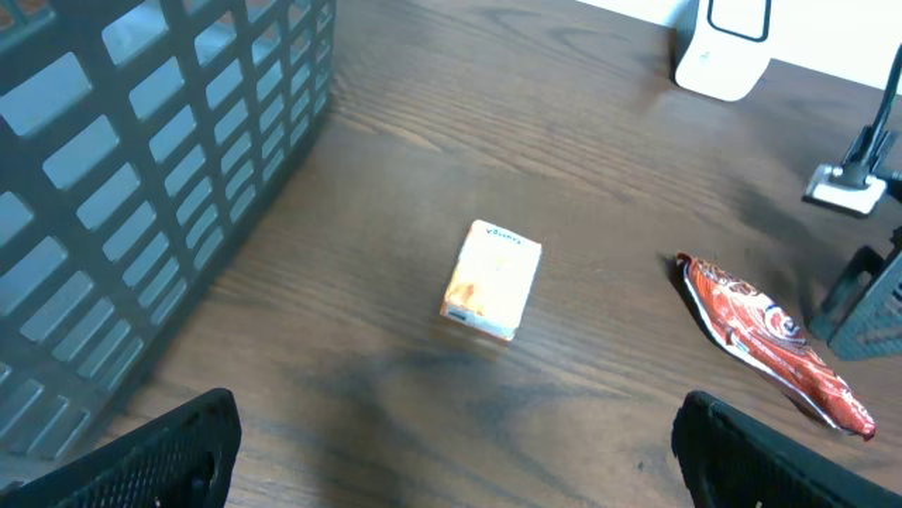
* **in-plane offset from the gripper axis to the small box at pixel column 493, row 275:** Right by 2.7 centimetres / down by 7.7 centimetres.
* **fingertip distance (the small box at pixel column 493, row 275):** 21.8 centimetres.
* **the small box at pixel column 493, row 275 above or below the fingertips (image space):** Above.
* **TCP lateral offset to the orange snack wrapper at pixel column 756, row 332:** Right by 22.2 centimetres.
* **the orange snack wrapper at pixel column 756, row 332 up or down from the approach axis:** Down.
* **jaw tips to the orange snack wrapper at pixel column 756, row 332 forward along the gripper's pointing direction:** 20.5 centimetres.
